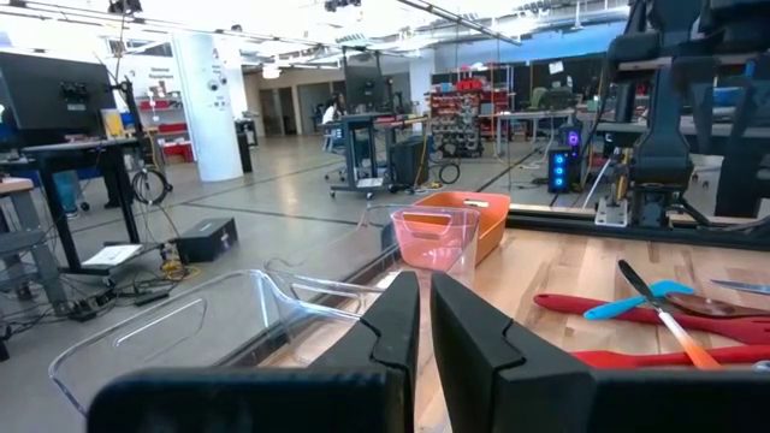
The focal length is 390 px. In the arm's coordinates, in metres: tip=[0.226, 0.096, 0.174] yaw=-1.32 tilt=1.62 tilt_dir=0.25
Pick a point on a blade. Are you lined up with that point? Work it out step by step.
Blade: at (741, 286)
Spot straight below the gripper: below the image
Error right in the image ≈ 0.317 m
Error up in the image ≈ 0.237 m
Image right, in the arm's axes = (cos(yaw), sin(yaw)) = (cos(-1.32), sin(-1.32)) = (0.248, -0.969)
Image up, in the arm's axes = (-sin(yaw), cos(yaw)) = (0.969, 0.248)
Move = error right * image right + error up * image up = 0.317 * (0.248, -0.969) + 0.237 * (0.969, 0.248) = (0.308, -0.248) m
Goal = tip + move = (0.226, 0.096) + (0.308, -0.248) = (0.534, -0.152) m
Length of the move = sqrt(0.308^2 + (-0.248)^2) = 0.395 m
Lined up (within 0.02 m)? 0.395 >= 0.02, so no
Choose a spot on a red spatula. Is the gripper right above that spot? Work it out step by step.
Red spatula: at (747, 330)
Spot straight below the gripper: below the image
Error right in the image ≈ 0.265 m
Error up in the image ≈ 0.172 m
Image right, in the arm's axes = (cos(yaw), sin(yaw)) = (cos(-1.32), sin(-1.32)) = (0.248, -0.969)
Image up, in the arm's axes = (-sin(yaw), cos(yaw)) = (0.969, 0.248)
Move = error right * image right + error up * image up = 0.265 * (0.248, -0.969) + 0.172 * (0.969, 0.248) = (0.232, -0.214) m
Goal = tip + move = (0.226, 0.096) + (0.232, -0.214) = (0.458, -0.118) m
Length of the move = sqrt(0.232^2 + (-0.214)^2) = 0.316 m
Lined up (within 0.02 m)? 0.316 >= 0.02, so no
